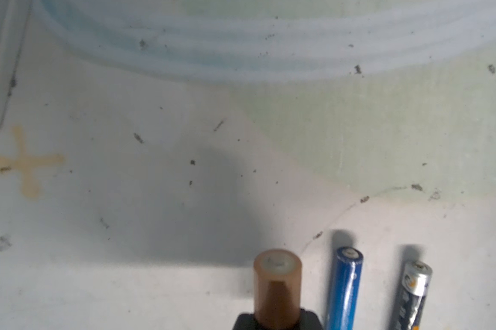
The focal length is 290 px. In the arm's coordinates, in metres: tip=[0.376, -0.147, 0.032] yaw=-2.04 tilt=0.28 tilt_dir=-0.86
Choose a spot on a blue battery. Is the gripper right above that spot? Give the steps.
Blue battery: pixel (346, 299)
Where the gripper would land: (277, 311)
Offset right in the picture ≈ 0.027 m
Offset up in the picture ≈ -0.007 m, ignoring height (the point only appears above the landing spot because of the viewpoint)
Picture right, in the arm's axes = (cos(yaw), sin(yaw)) = (cos(-2.04), sin(-2.04)) = (-0.452, -0.892)
Picture up, in the arm's axes = (-sin(yaw), cos(yaw)) = (0.892, -0.452)
Move = offset right × picture right + offset up × picture up = 0.027 × (-0.452, -0.892) + (-0.007) × (0.892, -0.452) = (-0.018, -0.021) m
Goal = tip + move = (0.376, -0.147) + (-0.018, -0.021) = (0.358, -0.168) m
Distance to move = √((-0.018)² + (-0.021)²) = 0.028 m
Lined up (within 0.02 m)? 0.028 ≥ 0.02, so no
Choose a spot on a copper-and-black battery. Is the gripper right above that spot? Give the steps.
Copper-and-black battery: pixel (277, 291)
Where the gripper would land: (277, 311)
Offset right in the picture ≈ -0.002 m
Offset up in the picture ≈ 0.015 m
Picture right, in the arm's axes = (cos(yaw), sin(yaw)) = (cos(-2.04), sin(-2.04)) = (-0.452, -0.892)
Picture up, in the arm's axes = (-sin(yaw), cos(yaw)) = (0.892, -0.452)
Move = offset right × picture right + offset up × picture up = -0.002 × (-0.452, -0.892) + 0.015 × (0.892, -0.452) = (0.014, -0.005) m
Goal = tip + move = (0.376, -0.147) + (0.014, -0.005) = (0.390, -0.152) m
Distance to move = √(0.014² + (-0.005)²) = 0.015 m
Lined up (within 0.02 m)? 0.015 < 0.02, so yes
